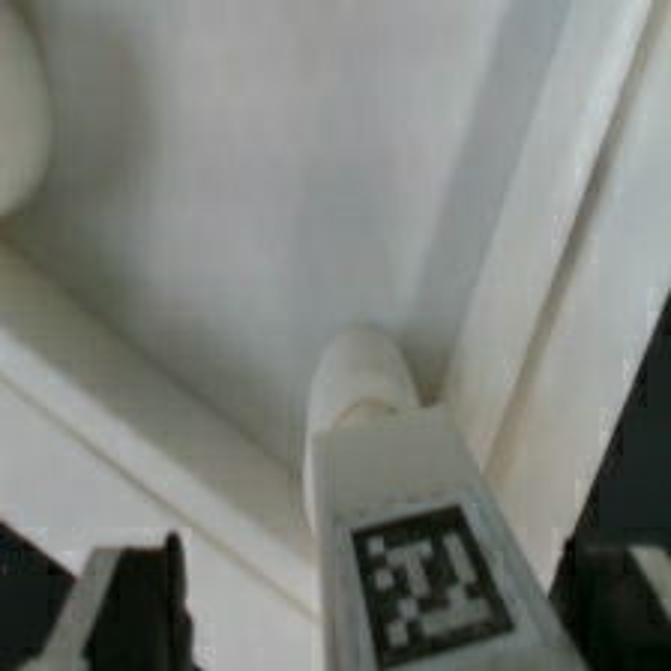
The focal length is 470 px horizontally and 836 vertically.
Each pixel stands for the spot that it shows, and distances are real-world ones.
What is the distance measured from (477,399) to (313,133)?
0.06 metres

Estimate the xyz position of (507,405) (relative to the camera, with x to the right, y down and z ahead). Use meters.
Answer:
(0.043, 0.011, 0.122)

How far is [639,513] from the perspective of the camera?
155 millimetres

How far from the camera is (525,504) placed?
124 mm

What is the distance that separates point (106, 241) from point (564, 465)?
0.13 metres

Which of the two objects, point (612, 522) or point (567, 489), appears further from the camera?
point (612, 522)

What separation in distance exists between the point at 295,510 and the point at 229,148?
0.06 m

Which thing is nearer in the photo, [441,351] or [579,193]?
[579,193]

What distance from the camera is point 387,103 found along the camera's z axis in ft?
0.44

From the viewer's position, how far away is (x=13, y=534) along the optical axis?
15.2 centimetres

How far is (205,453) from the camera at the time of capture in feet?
0.43

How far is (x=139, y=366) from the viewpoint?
14.0cm

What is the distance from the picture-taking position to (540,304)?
11.7 cm

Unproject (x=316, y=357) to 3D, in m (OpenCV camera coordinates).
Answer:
(-0.007, 0.005, 0.145)

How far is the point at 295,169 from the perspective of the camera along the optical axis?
0.448ft

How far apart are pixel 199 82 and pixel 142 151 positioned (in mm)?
20

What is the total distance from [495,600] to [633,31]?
0.266 ft

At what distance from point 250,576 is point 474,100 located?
0.10 metres

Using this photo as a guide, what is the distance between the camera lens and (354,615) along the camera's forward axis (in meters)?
0.07

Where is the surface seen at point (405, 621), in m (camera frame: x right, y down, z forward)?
(0.010, 0.025, 0.072)

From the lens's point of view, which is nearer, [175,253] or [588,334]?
[588,334]
